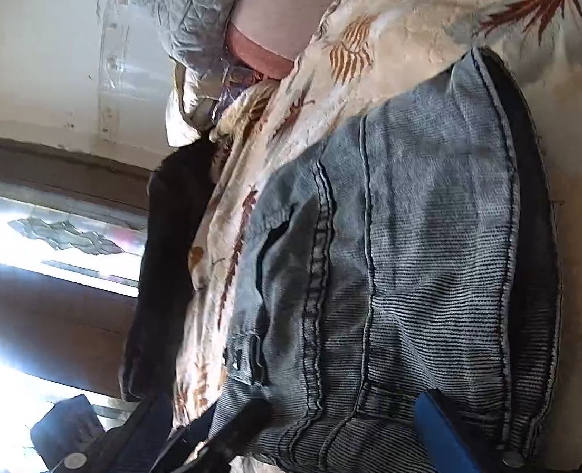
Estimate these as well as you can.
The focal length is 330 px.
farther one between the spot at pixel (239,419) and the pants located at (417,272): the spot at pixel (239,419)
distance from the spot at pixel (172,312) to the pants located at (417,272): 26.2 inches
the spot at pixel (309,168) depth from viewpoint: 7.8 inches
